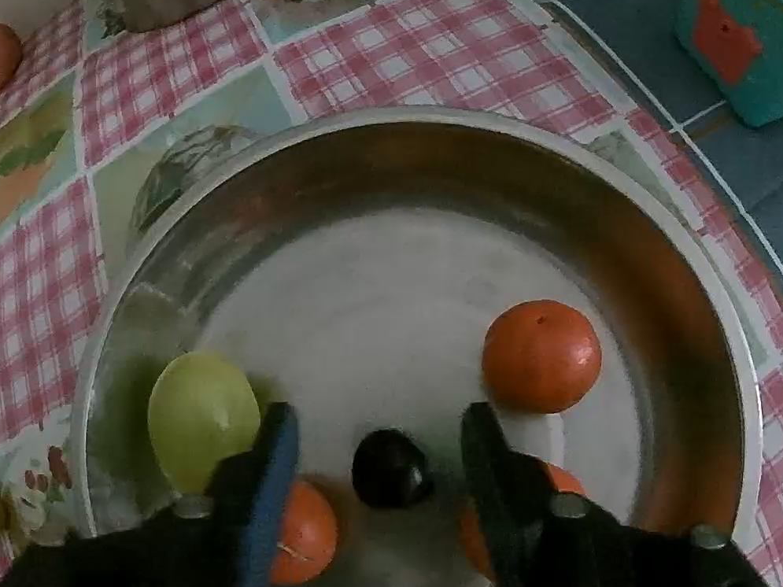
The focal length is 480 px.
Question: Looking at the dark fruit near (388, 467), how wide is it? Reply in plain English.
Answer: The real-world width of the dark fruit near (388, 467) is close to 2 cm.

